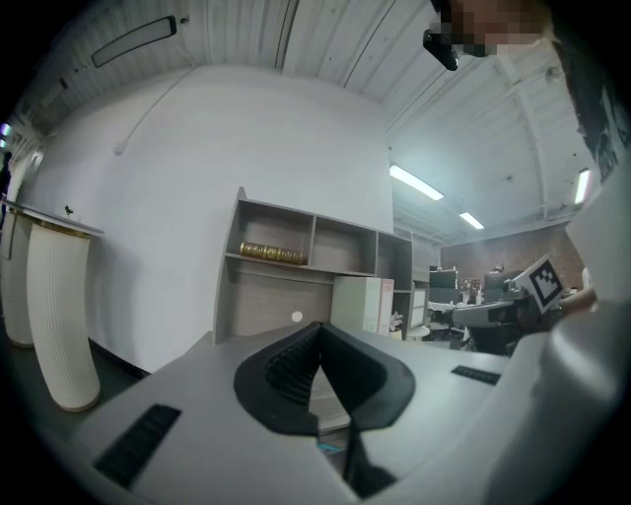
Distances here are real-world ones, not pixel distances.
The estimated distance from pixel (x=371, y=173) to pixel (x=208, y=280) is 44.2 in.
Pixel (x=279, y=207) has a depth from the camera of 21.6 in.
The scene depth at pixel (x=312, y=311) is 26.2 in.
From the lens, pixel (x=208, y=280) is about 21.9 in away.
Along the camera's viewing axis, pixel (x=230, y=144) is 25.5 in out.
